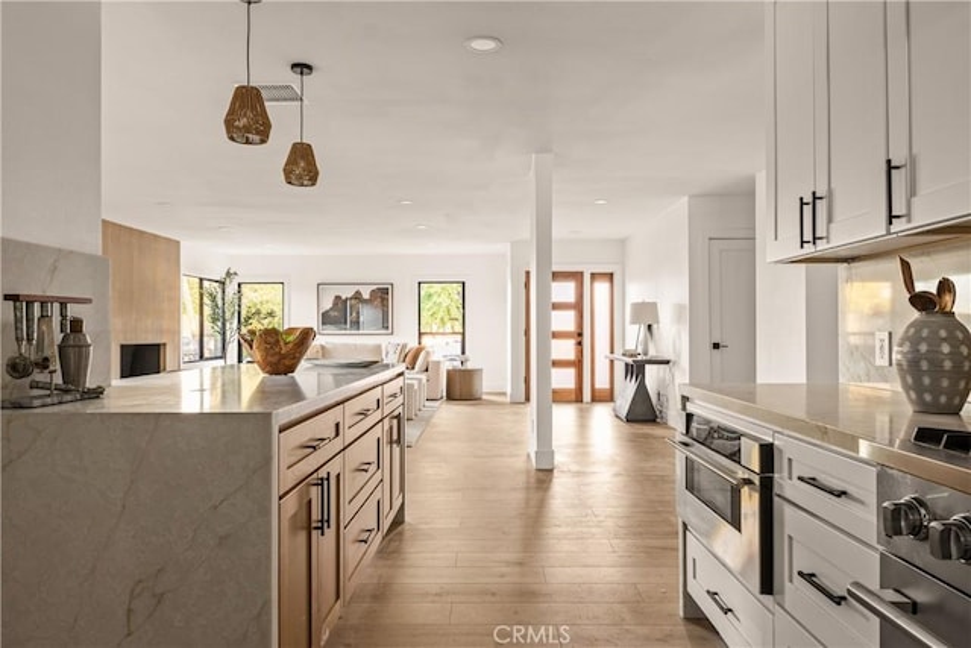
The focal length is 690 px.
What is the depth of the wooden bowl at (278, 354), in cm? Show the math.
Edge pixels: (239, 337), (315, 337)
True size ≈ 31.0 cm
Apparent size = 315 - 239 = 76 px
Distance from the camera = focal length × true size / apparent size = 690 × 31.0 / 76 = 281.4 cm
